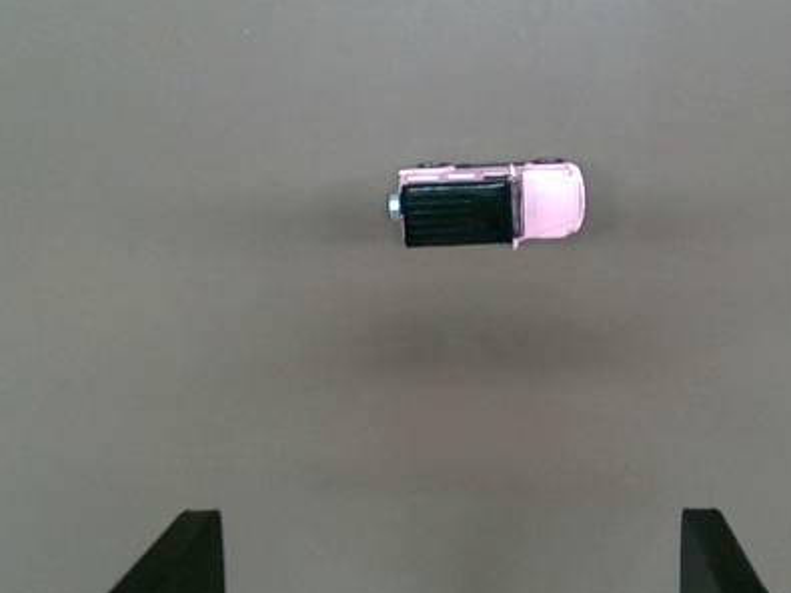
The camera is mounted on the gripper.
how far is the hand from the pink jeep toy at <445, 203> at the finger tips
Give it in millimeters. Number only.
352

